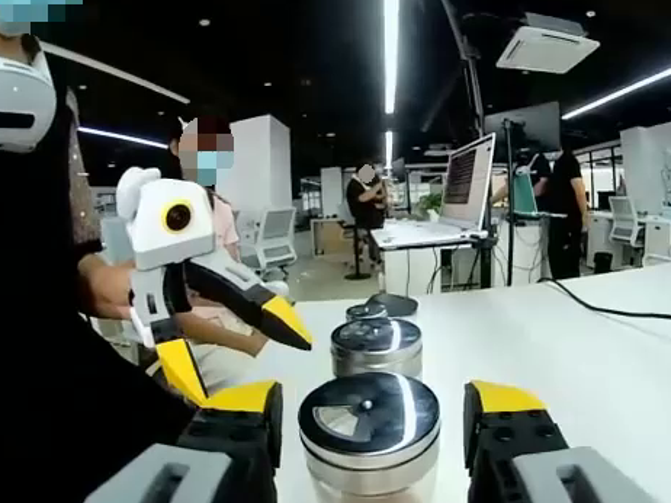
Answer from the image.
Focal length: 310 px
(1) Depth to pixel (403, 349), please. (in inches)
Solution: 6.0 in
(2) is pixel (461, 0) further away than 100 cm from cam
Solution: yes
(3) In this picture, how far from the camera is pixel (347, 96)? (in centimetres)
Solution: 438.6 cm
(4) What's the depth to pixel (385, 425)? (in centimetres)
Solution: 9.3 cm
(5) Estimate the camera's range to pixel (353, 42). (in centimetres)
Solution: 287.0 cm
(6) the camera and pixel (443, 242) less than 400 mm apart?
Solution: no
